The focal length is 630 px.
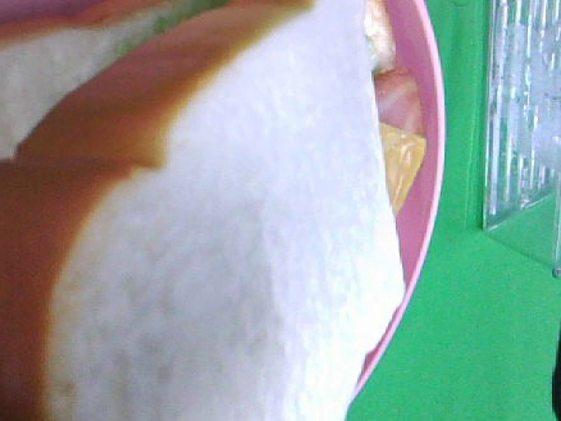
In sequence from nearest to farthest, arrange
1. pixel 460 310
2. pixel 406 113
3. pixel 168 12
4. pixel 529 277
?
pixel 168 12 < pixel 406 113 < pixel 460 310 < pixel 529 277

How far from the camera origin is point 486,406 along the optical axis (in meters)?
0.393

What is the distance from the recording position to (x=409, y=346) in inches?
12.70

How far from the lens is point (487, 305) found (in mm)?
358

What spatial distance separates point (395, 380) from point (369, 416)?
0.072ft

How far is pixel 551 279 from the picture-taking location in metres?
0.399

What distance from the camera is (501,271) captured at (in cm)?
35.7

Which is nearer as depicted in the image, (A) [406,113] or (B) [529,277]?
(A) [406,113]

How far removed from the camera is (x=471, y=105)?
11.64 inches

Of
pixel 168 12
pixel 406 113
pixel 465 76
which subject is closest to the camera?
pixel 168 12

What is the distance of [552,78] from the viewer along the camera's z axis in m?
0.267

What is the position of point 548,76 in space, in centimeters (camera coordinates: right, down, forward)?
(11.7, -5.9, 27.0)

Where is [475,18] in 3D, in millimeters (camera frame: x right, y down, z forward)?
(88, -86, 279)

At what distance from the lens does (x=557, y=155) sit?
27.3 cm

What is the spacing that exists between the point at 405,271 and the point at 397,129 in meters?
0.065

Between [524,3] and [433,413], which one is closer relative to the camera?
[524,3]

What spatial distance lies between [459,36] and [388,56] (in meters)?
0.079

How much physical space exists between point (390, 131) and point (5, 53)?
4.63 inches

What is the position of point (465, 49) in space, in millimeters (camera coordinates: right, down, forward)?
(84, -73, 281)

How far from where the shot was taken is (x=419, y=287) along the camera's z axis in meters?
0.313

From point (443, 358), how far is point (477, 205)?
0.088 m

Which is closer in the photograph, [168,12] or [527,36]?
[168,12]

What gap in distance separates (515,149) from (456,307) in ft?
0.300
